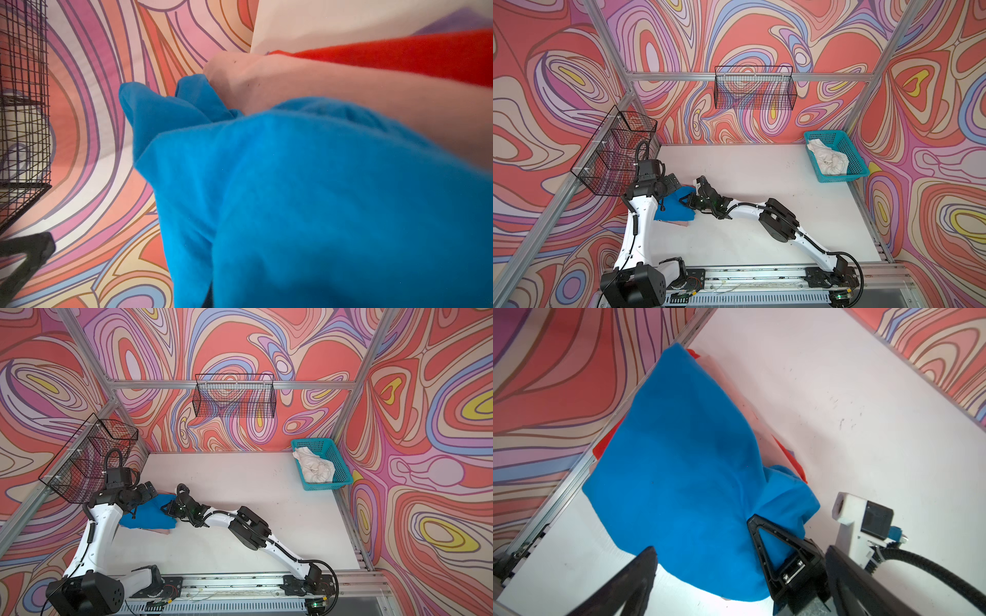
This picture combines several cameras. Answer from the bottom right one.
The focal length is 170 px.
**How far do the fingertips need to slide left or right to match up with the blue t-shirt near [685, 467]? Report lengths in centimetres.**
Left by 5.0 centimetres.

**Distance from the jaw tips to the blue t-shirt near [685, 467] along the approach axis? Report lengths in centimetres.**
8.0 centimetres.

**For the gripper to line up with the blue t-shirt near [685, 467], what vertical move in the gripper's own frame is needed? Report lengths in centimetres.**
Up by 0.9 centimetres.

